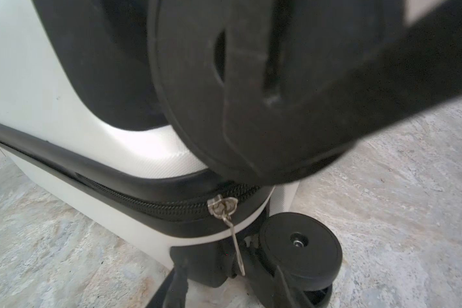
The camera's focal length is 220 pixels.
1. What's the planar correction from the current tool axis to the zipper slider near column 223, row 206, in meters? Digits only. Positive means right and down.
-0.002, -0.024
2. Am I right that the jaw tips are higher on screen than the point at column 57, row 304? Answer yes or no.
yes
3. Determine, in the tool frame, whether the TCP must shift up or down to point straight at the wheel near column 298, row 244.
down
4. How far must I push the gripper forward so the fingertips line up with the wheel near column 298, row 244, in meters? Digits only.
0.039
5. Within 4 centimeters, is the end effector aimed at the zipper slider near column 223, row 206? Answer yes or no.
yes
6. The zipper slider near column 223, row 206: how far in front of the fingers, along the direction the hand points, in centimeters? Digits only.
1.4
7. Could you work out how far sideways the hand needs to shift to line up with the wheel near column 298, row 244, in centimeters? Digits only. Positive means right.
4.6
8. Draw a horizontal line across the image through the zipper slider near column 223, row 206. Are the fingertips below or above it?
below
